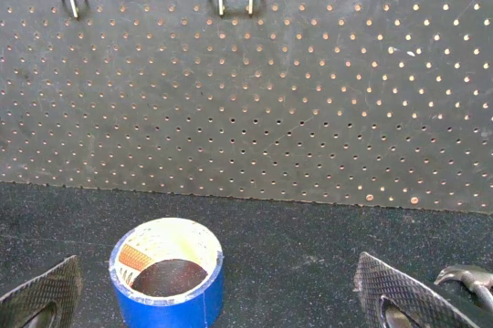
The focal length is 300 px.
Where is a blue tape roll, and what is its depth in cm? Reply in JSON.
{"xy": [190, 309], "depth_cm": 21.6}
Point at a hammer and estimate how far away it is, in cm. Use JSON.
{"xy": [477, 278], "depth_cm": 25.8}
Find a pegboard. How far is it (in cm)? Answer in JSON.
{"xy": [328, 101], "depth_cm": 31.4}
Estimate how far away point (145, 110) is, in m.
0.35
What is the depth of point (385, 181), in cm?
34.5
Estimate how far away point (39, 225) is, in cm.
34.3
